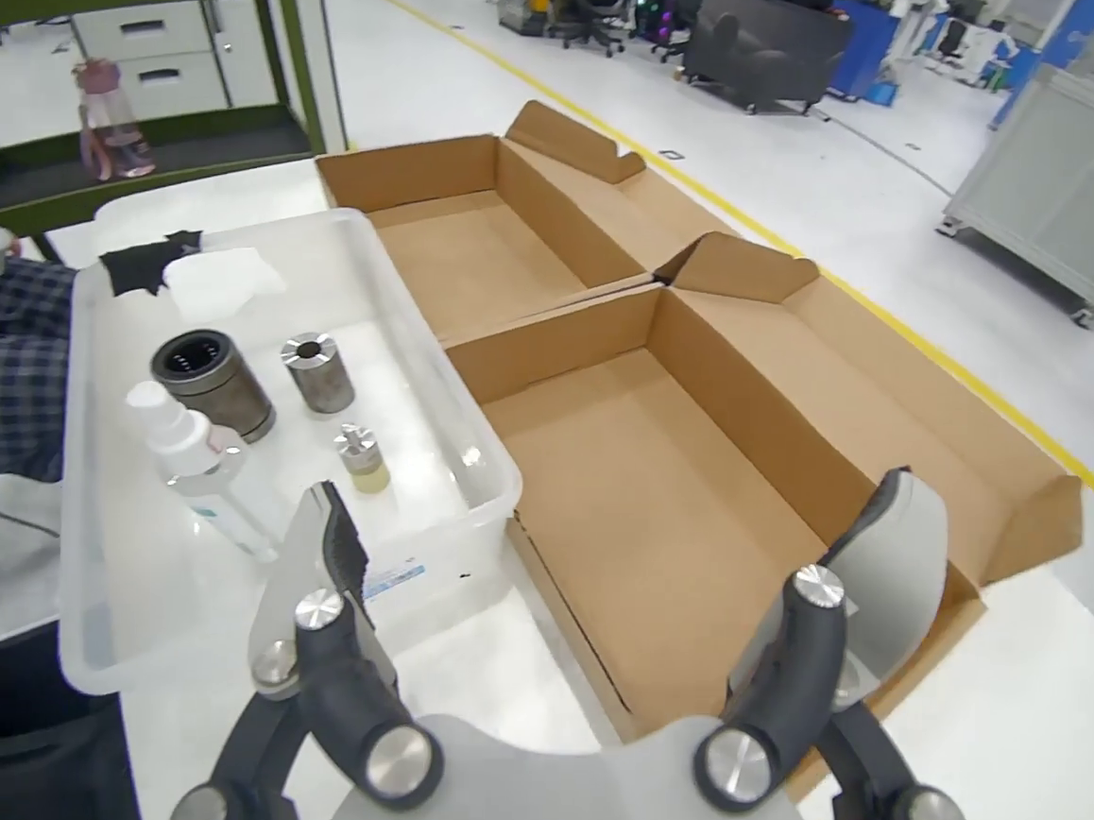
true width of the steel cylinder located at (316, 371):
3.6 cm
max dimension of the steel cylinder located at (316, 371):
6.2 cm
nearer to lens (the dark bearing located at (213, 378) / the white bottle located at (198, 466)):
The white bottle
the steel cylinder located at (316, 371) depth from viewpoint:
32.6 cm
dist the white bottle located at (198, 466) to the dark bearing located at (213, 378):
10.9 cm
